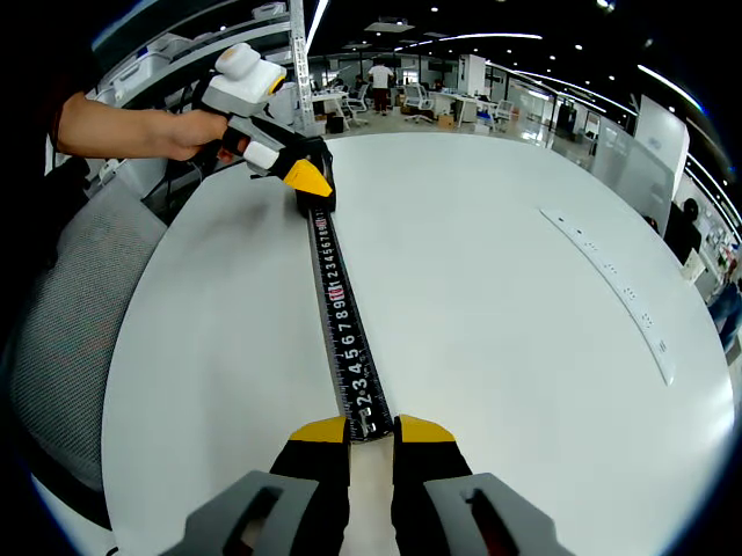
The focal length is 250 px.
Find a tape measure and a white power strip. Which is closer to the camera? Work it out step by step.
Tape measure: pixel (356, 381), depth ≈ 12.2 cm
White power strip: pixel (560, 220), depth ≈ 27.5 cm
Depths: 12.2 < 27.5
Closer: tape measure
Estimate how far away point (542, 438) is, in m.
0.11
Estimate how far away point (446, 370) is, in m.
0.15
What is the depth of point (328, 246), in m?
0.21
